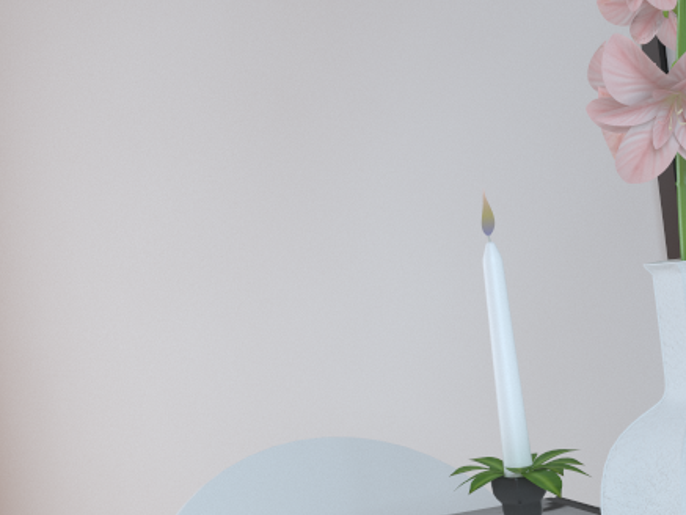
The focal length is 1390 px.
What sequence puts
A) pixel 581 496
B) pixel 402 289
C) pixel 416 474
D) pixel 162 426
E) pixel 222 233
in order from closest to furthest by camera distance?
pixel 416 474, pixel 581 496, pixel 402 289, pixel 222 233, pixel 162 426

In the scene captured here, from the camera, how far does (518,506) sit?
0.79 metres

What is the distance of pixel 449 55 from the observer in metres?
1.66

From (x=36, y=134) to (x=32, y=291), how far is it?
33 cm

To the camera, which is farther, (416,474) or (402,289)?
(402,289)

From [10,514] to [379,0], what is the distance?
69.0 inches

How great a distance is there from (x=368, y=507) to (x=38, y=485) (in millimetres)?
1703

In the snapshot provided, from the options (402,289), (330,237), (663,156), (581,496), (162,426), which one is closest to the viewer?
(663,156)

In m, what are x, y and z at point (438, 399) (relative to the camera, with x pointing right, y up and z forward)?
(0.12, -0.18, 1.74)

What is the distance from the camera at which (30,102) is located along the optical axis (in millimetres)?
2705

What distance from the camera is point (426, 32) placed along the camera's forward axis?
169 cm

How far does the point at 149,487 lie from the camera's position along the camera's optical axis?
244cm

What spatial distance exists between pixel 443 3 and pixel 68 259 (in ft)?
3.96

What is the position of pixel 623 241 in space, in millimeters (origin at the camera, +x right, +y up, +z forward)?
(286, 16, 1466)

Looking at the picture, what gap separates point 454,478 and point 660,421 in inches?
20.7

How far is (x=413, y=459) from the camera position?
1373mm

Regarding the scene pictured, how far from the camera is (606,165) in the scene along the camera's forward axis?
4.84 feet

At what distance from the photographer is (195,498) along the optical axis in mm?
1256

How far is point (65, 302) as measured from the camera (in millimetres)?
2668

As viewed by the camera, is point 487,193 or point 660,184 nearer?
point 660,184

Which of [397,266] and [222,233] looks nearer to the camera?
[397,266]

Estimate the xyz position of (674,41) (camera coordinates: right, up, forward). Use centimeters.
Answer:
(21, 14, 93)

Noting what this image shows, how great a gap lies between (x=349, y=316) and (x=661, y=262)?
103cm
